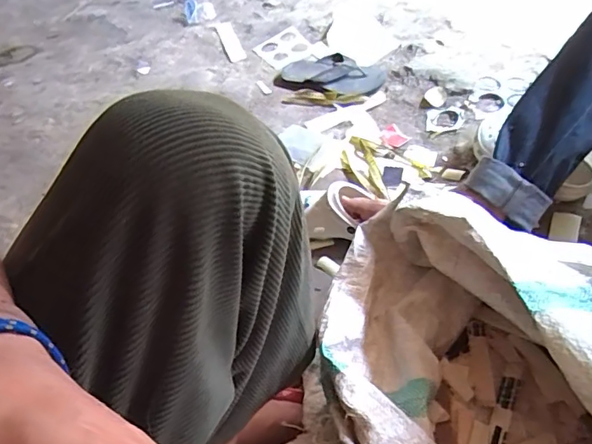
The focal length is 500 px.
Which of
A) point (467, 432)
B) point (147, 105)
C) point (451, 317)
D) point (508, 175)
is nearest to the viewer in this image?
point (147, 105)

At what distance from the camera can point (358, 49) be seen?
135.6 cm

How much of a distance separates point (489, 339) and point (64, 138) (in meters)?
1.02

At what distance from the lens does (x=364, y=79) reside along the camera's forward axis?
3.937 ft

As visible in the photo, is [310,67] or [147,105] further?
[310,67]

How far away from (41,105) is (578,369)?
1.30 metres

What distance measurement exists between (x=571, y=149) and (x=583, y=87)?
9.9cm

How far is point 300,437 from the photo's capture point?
0.54m

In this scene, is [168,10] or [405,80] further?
[168,10]

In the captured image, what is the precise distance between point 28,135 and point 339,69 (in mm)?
747

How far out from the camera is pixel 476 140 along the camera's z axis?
3.110 feet

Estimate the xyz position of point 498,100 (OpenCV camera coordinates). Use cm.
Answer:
(42.2, -25.3, 104.5)

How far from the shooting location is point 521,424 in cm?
51.1

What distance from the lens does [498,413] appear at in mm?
517

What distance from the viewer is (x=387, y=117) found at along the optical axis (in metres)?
1.13

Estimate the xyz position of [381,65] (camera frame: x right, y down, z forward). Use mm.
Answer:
(208, -380, 1220)

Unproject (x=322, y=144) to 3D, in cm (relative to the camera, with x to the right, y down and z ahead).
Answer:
(5.7, -16.5, 107.6)

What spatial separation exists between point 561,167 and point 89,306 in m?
0.70

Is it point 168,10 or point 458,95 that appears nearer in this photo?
point 458,95

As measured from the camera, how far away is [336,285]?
598mm

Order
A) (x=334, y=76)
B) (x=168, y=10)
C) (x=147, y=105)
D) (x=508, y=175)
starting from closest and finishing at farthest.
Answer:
(x=147, y=105), (x=508, y=175), (x=334, y=76), (x=168, y=10)

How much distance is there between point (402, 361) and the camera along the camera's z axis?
0.52 metres

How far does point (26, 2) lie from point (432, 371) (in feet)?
5.88
